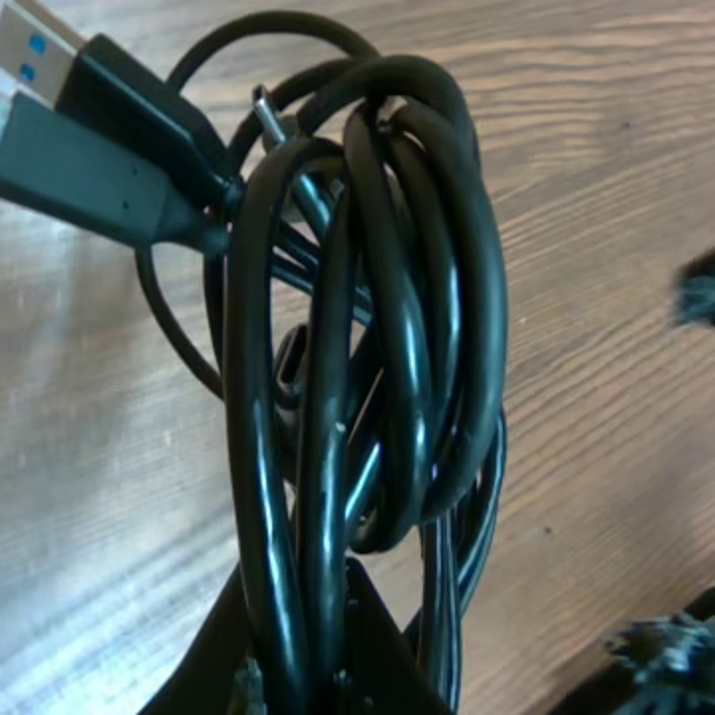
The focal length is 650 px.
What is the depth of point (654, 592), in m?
0.41
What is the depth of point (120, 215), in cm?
9.6
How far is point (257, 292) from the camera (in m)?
0.07
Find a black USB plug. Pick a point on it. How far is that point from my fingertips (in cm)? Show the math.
Where the fingertips would meet: at (307, 586), depth ≈ 9.5 cm
Black USB plug: at (48, 165), depth ≈ 8.9 cm
Ahead = object depth - fingertip depth = 8.9 - 9.5 = -0.6 cm
Right of the fingertips ≈ -3.6 cm
Down from the fingertips ≈ -6.0 cm
Total distance = √(ahead² + right² + down²) = √((-0.6)² + (-3.6)² + (-6.0)²) = 7.0 cm
